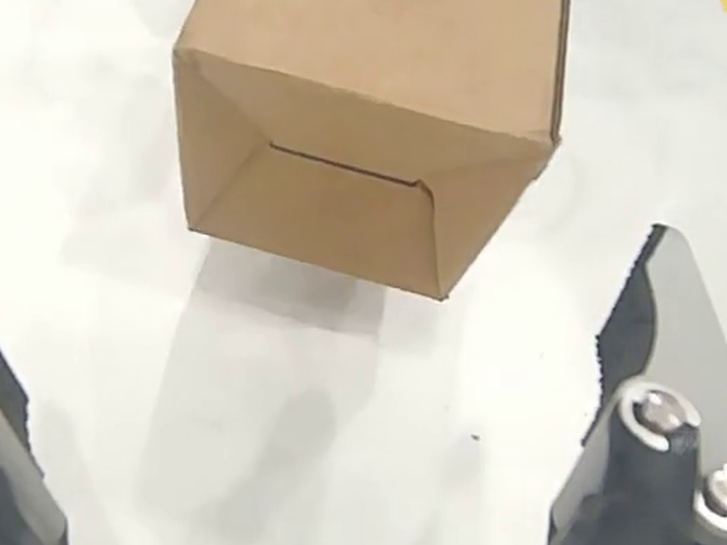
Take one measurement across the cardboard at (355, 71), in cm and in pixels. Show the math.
Actual size ≈ 8.0 cm
Opposite edges: (185, 23), (558, 128)
Apparent size = √((558 - 185)² + (128 - 23)²) = 387 px
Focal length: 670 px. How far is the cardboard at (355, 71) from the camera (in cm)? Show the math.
Distance = focal length × actual size / apparent size = 670 × 8.0 / 387 = 13.9 cm
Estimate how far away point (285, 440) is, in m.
0.20
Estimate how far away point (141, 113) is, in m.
0.27
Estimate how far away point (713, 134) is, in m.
0.33
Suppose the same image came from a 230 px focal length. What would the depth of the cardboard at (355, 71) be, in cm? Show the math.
Distance = focal length × actual size / apparent size = 230 × 8.0 / 387 = 4.8 cm
